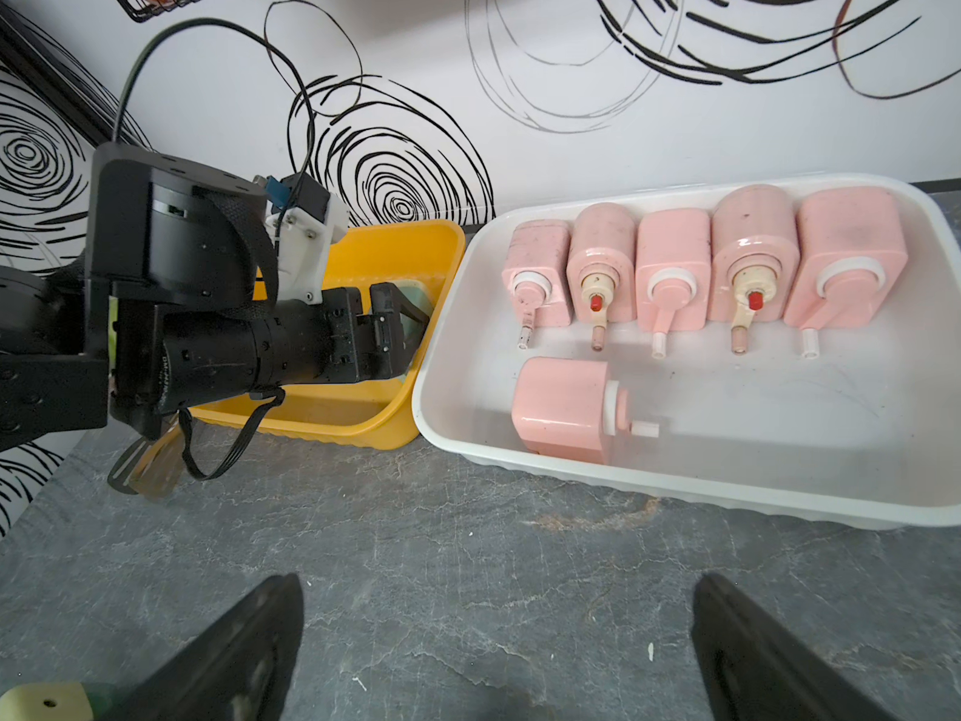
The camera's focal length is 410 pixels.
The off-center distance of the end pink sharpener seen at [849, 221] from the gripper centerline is 0.24 meters to the right.
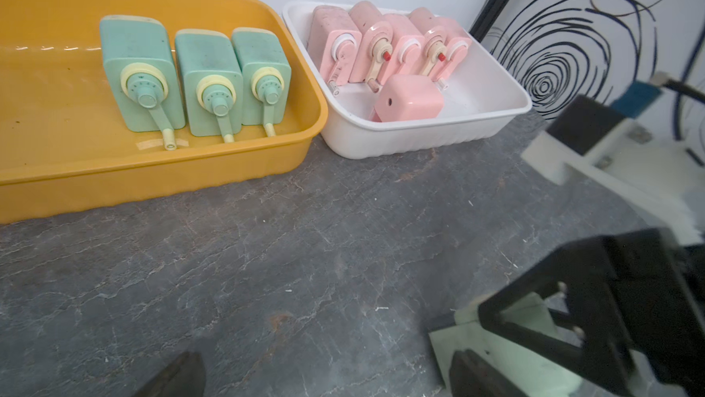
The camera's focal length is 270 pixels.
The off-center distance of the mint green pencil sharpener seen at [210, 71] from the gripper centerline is 0.10 meters to the left.
